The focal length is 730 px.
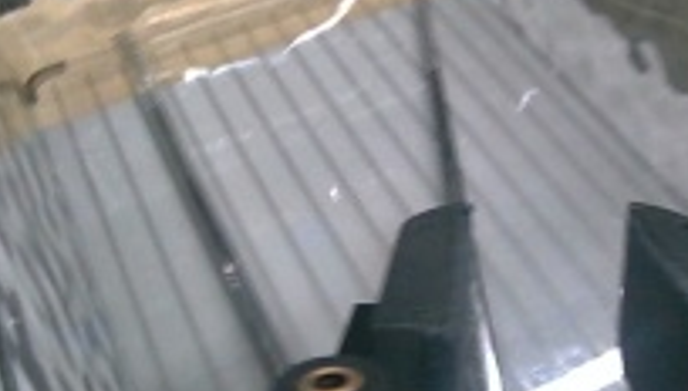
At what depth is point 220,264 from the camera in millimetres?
200

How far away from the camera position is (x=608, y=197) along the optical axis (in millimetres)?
197

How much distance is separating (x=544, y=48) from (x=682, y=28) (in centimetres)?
6.5

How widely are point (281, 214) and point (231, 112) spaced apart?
0.144 feet

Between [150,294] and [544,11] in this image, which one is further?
[544,11]

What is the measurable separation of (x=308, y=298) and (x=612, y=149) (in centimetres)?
9.8

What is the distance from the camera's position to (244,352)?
7.22 inches

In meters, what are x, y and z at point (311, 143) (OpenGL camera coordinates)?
(-0.008, 0.015, -0.223)

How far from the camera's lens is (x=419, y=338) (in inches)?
2.90

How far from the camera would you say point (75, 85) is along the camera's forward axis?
250 mm

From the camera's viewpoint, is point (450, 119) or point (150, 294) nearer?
point (150, 294)

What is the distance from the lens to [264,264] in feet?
0.652

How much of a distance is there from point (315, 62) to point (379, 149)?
0.146 feet

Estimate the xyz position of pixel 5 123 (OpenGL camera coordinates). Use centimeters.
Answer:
(-8.3, 1.8, -20.4)

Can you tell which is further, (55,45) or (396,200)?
(55,45)

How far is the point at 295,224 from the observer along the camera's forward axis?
0.675 feet

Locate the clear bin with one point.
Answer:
[274,153]

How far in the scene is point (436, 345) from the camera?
0.241ft
